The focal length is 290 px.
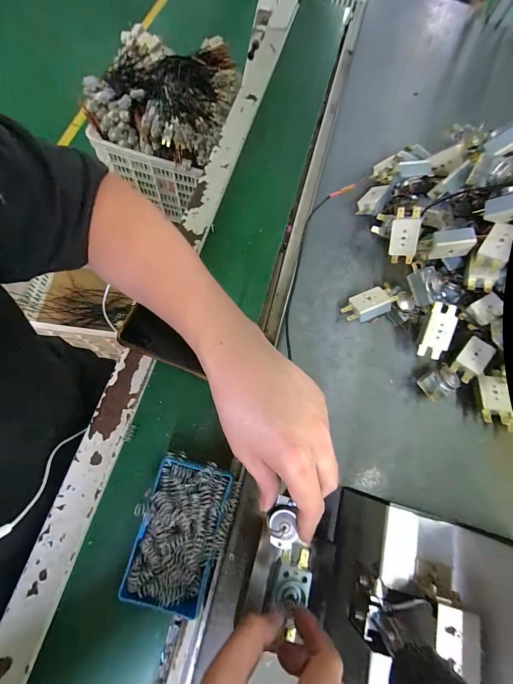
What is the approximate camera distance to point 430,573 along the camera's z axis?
19.5cm

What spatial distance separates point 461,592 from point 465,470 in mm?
145

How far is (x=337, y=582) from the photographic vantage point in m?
0.230

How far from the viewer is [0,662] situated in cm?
23.9

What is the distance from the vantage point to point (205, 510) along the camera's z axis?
0.857 feet

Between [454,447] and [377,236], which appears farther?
[377,236]

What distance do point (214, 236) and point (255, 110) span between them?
0.270 metres

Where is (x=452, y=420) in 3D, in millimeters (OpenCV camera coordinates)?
(217, 86, 320)

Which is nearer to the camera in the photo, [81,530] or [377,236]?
[81,530]

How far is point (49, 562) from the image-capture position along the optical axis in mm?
264

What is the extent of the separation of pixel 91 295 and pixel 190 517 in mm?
1006

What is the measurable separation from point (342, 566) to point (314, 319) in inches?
9.13

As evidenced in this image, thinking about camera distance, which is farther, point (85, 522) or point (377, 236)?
point (377, 236)

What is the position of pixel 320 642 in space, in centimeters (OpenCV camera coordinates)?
(4.0, 18.6, 17.9)

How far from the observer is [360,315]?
321 millimetres

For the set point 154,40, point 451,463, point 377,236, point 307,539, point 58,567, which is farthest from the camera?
point 154,40

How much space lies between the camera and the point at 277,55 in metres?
0.540

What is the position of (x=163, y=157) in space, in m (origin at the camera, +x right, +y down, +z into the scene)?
(-0.302, -0.599, 0.943)

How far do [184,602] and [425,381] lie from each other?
1.006 ft

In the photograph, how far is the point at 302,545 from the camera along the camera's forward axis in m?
0.245

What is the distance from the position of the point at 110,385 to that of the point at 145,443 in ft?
0.247

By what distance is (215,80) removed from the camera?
2.825ft

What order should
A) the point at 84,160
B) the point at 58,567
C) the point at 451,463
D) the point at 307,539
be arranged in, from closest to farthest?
the point at 307,539 < the point at 84,160 < the point at 58,567 < the point at 451,463
